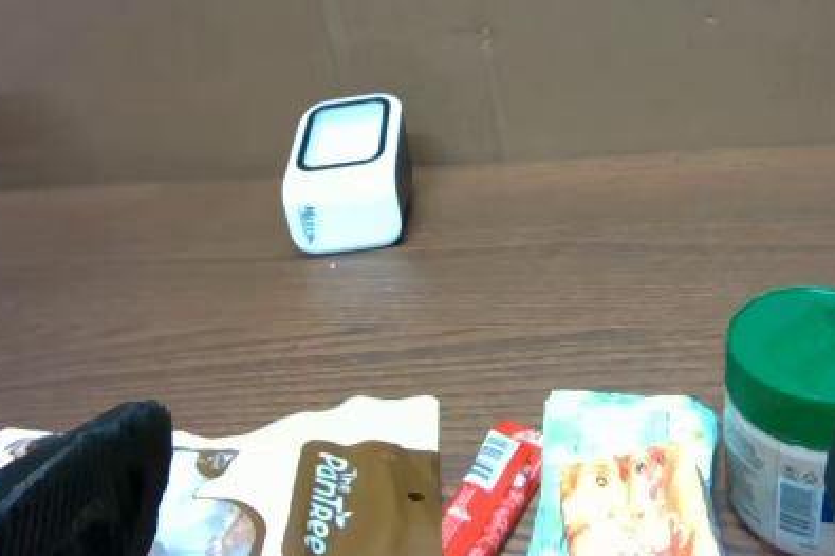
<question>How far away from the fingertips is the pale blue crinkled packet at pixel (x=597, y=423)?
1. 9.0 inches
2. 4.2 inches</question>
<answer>1.</answer>
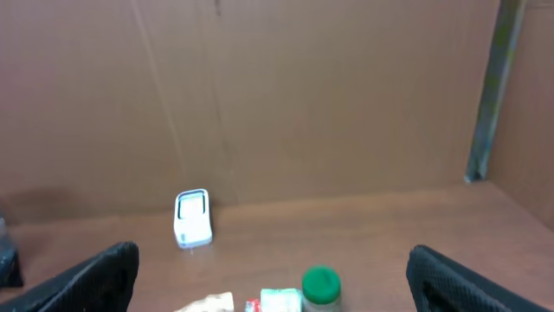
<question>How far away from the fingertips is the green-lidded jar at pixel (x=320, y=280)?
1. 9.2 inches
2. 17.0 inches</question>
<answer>2.</answer>
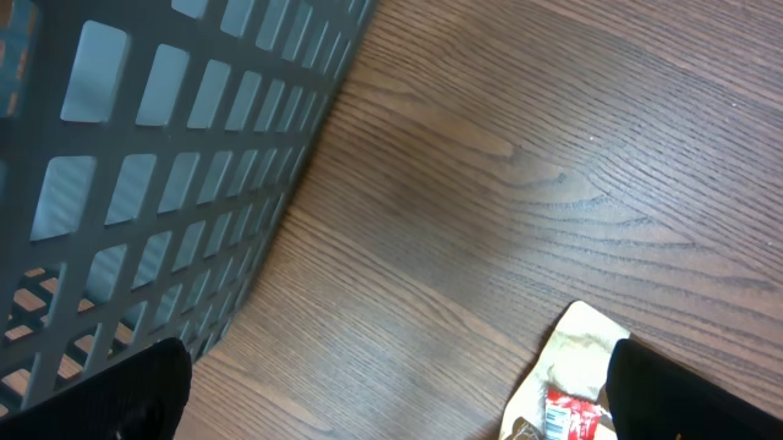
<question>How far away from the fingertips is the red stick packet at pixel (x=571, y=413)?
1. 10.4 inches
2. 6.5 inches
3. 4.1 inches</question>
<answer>1.</answer>
